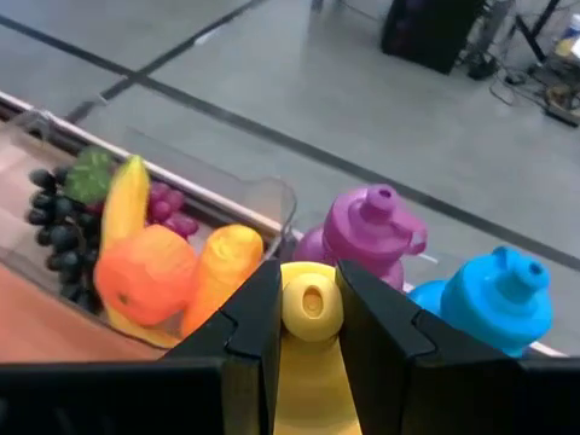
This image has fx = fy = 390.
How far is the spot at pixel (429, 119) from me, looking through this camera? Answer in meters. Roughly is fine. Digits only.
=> 2.19
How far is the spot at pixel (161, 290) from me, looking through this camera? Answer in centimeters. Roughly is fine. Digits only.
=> 28
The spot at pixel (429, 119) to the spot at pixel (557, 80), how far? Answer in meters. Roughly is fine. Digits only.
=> 1.12
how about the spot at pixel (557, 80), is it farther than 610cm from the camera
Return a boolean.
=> false
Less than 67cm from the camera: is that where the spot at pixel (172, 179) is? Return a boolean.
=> true
